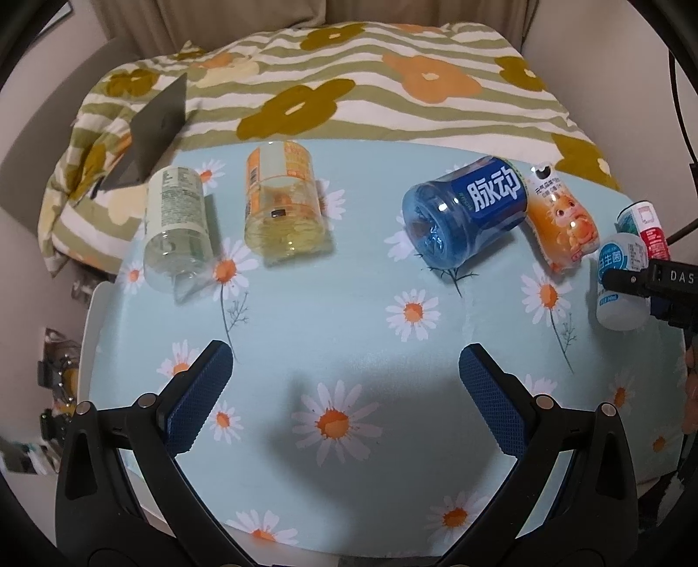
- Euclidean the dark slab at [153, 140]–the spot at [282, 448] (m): 0.754
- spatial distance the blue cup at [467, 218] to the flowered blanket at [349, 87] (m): 0.565
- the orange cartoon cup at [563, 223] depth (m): 0.159
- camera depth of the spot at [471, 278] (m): 0.201
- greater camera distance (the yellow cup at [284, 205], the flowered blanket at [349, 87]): flowered blanket
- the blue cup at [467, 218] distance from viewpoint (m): 0.156
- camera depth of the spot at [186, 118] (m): 0.654
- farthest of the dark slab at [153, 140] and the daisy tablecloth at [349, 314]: dark slab
